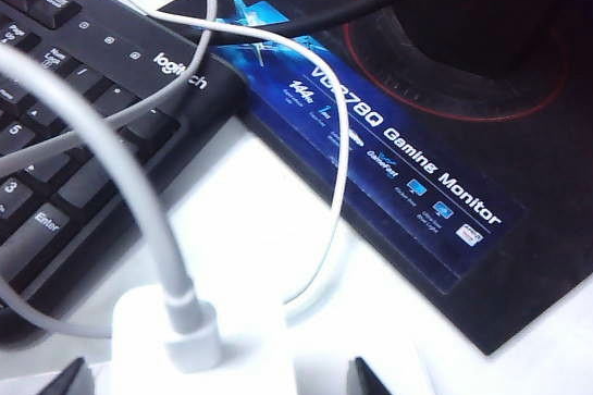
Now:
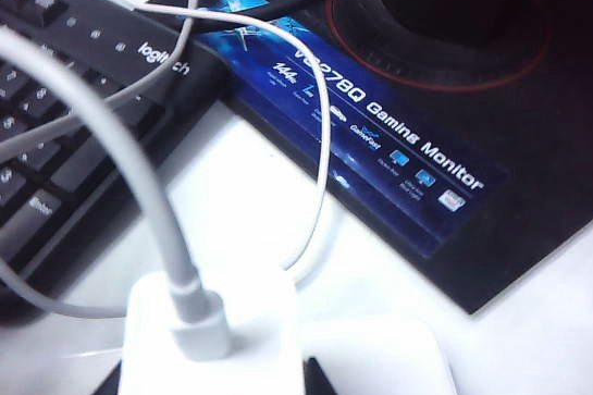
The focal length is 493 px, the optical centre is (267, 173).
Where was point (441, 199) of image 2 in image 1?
[458, 233]
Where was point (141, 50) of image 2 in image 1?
[157, 60]
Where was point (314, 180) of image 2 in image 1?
[329, 205]
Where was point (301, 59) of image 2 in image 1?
[318, 78]
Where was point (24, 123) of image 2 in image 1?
[32, 130]
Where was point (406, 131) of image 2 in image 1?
[424, 160]
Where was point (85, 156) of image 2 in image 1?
[95, 169]
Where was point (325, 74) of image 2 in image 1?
[344, 96]
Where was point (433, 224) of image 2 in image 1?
[451, 259]
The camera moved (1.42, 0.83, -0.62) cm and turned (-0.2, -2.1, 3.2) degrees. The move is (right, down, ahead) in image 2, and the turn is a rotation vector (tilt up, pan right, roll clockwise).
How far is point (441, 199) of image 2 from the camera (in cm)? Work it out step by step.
In image 1: (458, 233)
Lens distortion: small
With the camera's turn undone = (458, 233) rotated by (0.2, 2.1, -3.2) degrees = (482, 221)
Parallax in x = 482 − 441 = 41 px
Pixels from centre = 482 − 267 = 215 px
Depth = (focal length × move right − pixels from centre × move ahead) ÷ parallax = (493 × 1.42 − 215 × (-0.62)) ÷ 41 = (700.06 − (-133.3)) ÷ 41 = 833.36 ÷ 41 = 20.3 cm
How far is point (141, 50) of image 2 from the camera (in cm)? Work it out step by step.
In image 1: (157, 60)
Lens distortion: small
With the camera's turn undone = (157, 60) rotated by (0.2, 2.1, -3.2) degrees = (170, 65)
Parallax in x = 170 − 141 = 29 px
Pixels from centre = 170 − 267 = -97 px
Depth = (focal length × move right − pixels from centre × move ahead) ÷ parallax = (493 × 1.42 − (-97) × (-0.62)) ÷ 29 = (700.06 − 60.14) ÷ 29 = 639.92 ÷ 29 = 22.1 cm
